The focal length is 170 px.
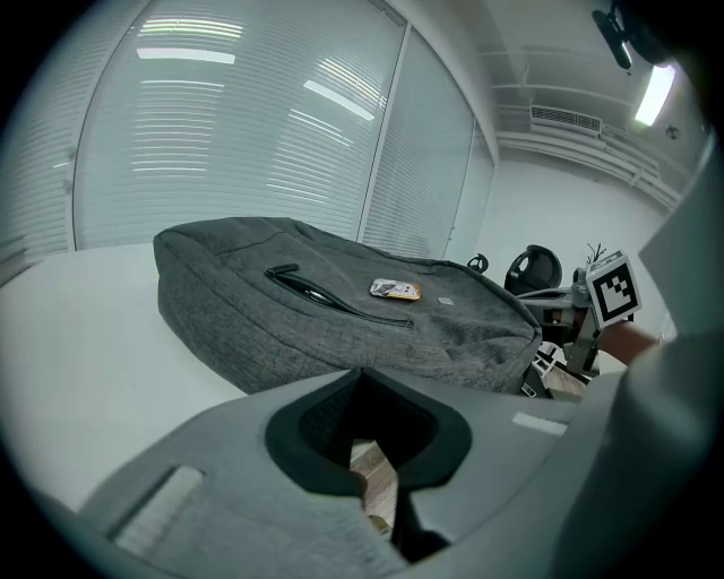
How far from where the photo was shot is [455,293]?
0.258 m

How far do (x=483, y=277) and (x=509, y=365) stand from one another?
19.5cm

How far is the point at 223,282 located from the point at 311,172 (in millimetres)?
616

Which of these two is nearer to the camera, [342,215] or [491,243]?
[342,215]

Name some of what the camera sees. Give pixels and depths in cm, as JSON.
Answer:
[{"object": "backpack", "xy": [339, 311], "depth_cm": 17.2}]

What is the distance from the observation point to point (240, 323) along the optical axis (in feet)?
0.324

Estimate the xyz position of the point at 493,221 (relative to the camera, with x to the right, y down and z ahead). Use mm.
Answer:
(1830, -944, 1893)

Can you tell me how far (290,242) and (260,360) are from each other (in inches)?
7.77

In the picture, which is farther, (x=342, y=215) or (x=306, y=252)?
(x=342, y=215)

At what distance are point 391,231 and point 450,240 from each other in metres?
0.889

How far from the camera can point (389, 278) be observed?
282mm

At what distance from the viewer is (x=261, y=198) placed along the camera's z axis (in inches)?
19.11

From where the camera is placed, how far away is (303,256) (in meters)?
0.232

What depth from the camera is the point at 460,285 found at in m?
0.274

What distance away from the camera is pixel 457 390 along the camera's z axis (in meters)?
0.067

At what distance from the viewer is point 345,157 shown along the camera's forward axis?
59.7cm

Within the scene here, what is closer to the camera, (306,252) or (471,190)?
(306,252)

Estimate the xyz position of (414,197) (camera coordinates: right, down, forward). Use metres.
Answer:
(0.337, -0.573, 0.953)
